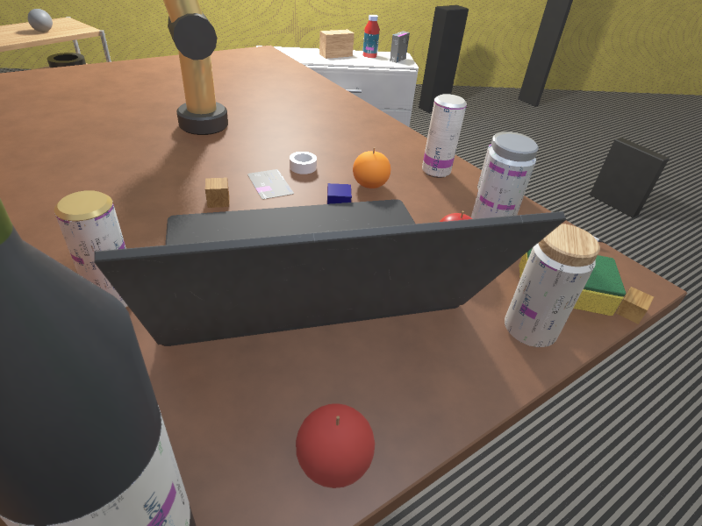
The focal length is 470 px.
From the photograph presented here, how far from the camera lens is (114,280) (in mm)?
337

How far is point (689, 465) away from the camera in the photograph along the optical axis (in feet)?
4.379

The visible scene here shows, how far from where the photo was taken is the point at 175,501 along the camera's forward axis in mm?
301

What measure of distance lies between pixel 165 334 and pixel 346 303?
0.184 m

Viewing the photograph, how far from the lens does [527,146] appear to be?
64.4 centimetres

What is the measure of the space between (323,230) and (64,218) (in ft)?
1.062

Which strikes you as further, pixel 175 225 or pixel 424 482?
pixel 175 225

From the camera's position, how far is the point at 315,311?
497 mm

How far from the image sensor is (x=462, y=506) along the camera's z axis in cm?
120.0

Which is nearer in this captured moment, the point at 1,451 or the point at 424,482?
the point at 1,451

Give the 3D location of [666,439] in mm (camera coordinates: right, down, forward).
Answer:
(927, 519, 1393)

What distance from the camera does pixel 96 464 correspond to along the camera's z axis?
0.712ft

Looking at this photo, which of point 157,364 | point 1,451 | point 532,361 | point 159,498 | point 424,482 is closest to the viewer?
point 1,451

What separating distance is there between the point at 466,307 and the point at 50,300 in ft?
1.594

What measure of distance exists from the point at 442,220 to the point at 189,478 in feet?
1.440

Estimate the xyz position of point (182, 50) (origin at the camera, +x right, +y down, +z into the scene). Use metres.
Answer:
(-0.288, -0.364, 0.812)

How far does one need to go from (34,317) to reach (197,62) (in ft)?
2.550

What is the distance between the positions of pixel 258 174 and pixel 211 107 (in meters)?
0.204

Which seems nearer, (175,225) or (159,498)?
(159,498)

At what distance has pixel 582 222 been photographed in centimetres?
228.9

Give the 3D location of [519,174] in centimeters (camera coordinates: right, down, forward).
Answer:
(22.9, -12.2, 64.7)

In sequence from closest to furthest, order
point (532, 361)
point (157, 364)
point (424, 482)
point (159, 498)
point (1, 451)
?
point (1, 451) < point (159, 498) < point (424, 482) < point (157, 364) < point (532, 361)

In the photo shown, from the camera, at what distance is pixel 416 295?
512 millimetres
